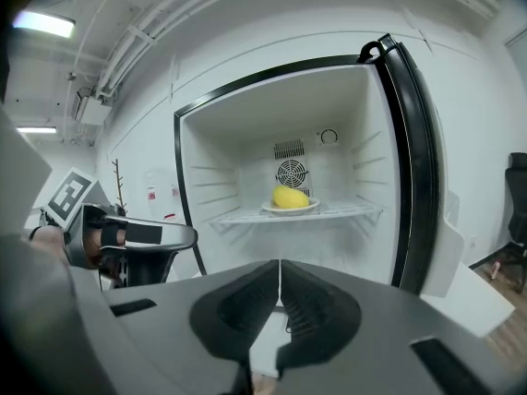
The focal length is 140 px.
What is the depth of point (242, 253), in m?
0.41
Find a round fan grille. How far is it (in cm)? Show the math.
Pixel: (291, 173)
Edges: (279, 169), (305, 177)
Size in pixels = √((305 - 279)² + (177 - 169)²) = 27 px
Physical size ≈ 8.3 cm
Depth = focal length × physical size / size in pixels = 140 × 8.3 / 27 = 43.0 cm
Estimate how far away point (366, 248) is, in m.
0.28
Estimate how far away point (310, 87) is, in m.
0.21
